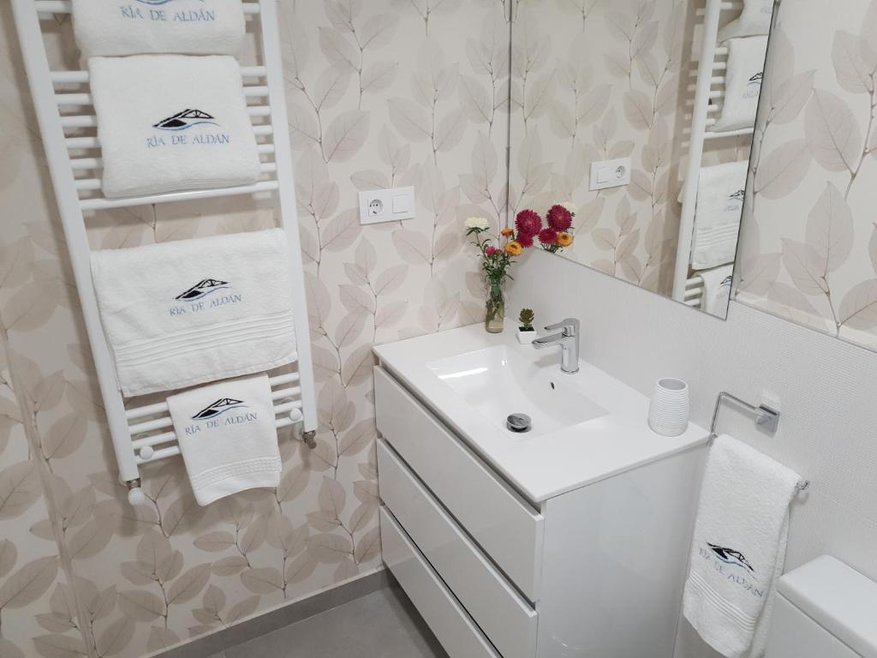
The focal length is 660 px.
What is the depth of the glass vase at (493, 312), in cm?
201.0
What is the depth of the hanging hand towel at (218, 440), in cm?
167.4
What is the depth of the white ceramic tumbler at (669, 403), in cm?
145.5
